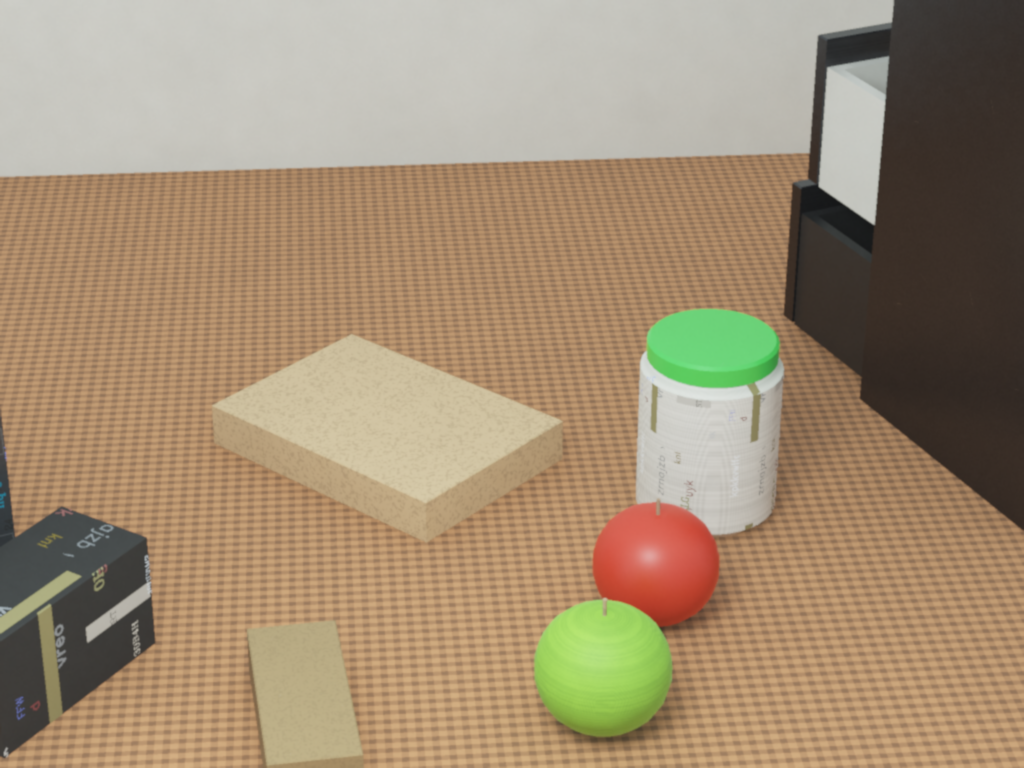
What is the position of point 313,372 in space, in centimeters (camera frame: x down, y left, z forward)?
(-0.8, 13.5, 161.8)

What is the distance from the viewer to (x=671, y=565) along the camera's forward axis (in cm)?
136.6

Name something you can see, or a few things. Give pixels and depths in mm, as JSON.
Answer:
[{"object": "jar", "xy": [711, 417], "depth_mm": 1445}]

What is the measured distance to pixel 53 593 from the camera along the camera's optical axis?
51.21 inches

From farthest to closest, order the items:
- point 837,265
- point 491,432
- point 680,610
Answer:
point 837,265
point 491,432
point 680,610

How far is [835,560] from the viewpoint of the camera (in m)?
1.471

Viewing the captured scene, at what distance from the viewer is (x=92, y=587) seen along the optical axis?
1.320 m

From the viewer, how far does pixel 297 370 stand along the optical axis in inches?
63.81

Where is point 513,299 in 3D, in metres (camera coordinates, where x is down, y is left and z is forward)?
(-0.064, -0.001, 1.785)

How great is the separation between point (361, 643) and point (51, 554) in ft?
0.617

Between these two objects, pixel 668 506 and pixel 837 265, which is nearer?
pixel 668 506

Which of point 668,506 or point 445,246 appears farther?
point 445,246

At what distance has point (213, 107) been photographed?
1.968 meters

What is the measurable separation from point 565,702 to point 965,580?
30.5 cm

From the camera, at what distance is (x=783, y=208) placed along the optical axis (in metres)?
1.933

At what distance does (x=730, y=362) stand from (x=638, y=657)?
9.33 inches

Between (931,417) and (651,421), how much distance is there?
0.217 m

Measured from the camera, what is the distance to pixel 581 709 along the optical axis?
127.9 cm
